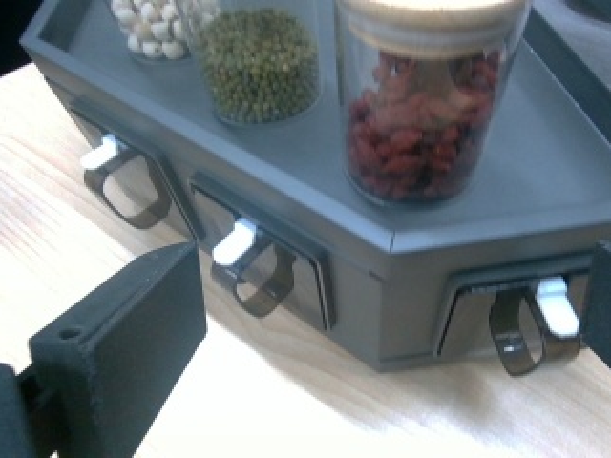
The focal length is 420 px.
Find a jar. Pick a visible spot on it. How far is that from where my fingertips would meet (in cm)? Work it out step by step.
Where the fingertips would meet: at (388, 261), depth ≈ 11.2 cm
Jar: at (426, 54), depth ≈ 12.0 cm
Forward = object depth − fingertip depth = 12.0 − 11.2 = 0.8 cm
Right of the fingertips ≈ 1.2 cm
Down from the fingertips ≈ -5.9 cm
Total distance = √(forward² + right² + down²) = √(0.8² + 1.2² + (-5.9)²) = 6.1 cm
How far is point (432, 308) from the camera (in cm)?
17.8
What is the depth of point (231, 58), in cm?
18.0
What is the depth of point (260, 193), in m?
0.17
